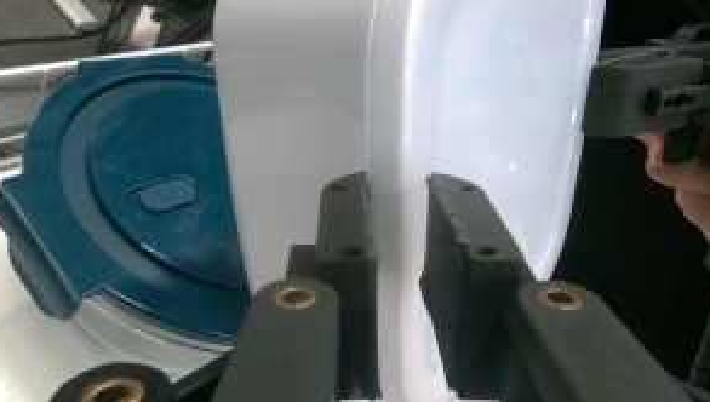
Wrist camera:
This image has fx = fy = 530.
Estimate the distance from the camera to the surface at [61, 105]. Answer: approx. 20.3 cm
How far apart, point to point, are the surface at [560, 347] and the surface at [61, 105]? Answer: approx. 20.3 cm
depth from camera for the surface at [570, 342] Answer: approx. 6.4 cm
Measure how far the surface at [495, 42] and the surface at [52, 47] are from each other. Answer: approx. 175.0 cm
How far from the surface at [338, 299] is the surface at [570, 342]? Answer: approx. 3.1 cm
